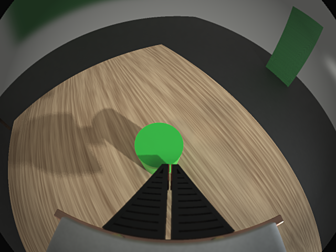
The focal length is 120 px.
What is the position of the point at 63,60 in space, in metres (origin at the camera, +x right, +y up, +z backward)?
(-2.030, 1.267, -1.540)

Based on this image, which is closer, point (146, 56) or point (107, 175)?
point (107, 175)

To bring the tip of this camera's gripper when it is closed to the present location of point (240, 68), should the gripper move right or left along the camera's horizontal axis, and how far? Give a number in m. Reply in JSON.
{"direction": "right", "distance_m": 1.070}

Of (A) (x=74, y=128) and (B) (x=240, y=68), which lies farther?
(B) (x=240, y=68)

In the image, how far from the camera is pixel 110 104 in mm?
187

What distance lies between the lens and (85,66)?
133.3 centimetres

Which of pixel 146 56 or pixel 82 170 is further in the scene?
pixel 146 56

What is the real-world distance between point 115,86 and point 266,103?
1553 mm

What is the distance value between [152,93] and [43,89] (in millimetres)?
2093

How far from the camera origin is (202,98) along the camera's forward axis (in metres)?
0.203

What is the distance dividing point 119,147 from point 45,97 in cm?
27.0

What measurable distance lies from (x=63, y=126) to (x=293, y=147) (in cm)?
170.4

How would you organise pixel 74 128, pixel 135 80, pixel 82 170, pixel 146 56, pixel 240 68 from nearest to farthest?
pixel 82 170
pixel 74 128
pixel 135 80
pixel 146 56
pixel 240 68

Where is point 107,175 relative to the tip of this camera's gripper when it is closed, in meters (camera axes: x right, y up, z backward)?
(-0.075, -0.027, -0.041)

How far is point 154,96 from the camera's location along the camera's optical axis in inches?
7.87

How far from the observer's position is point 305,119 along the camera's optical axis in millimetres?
1075

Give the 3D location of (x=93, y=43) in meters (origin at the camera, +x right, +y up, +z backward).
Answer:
(-1.534, 1.696, -1.830)

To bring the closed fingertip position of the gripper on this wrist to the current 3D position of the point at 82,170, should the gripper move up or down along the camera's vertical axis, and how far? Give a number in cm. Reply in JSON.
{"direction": "down", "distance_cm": 2.6}

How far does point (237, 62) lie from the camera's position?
1560mm

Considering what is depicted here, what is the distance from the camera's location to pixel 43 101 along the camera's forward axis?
0.190m

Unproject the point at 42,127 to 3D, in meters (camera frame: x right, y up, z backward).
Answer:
(-0.251, -0.003, -0.155)

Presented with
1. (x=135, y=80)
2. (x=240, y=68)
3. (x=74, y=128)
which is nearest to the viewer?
(x=74, y=128)

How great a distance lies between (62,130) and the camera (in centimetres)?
15.6

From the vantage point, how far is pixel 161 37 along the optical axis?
1.852 m

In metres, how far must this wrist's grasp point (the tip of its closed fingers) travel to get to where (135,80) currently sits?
0.190

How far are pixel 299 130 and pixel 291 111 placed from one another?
29.9 cm

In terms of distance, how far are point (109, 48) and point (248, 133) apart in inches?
88.31
